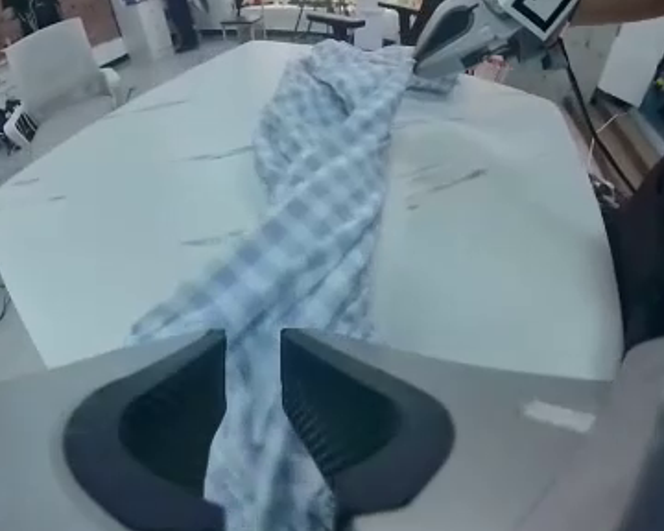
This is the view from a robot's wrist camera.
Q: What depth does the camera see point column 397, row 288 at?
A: 0.213m
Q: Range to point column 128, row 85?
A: 1.950m
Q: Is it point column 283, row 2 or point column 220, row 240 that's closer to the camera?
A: point column 220, row 240
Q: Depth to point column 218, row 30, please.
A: 2.835m
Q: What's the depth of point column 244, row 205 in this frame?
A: 0.240m
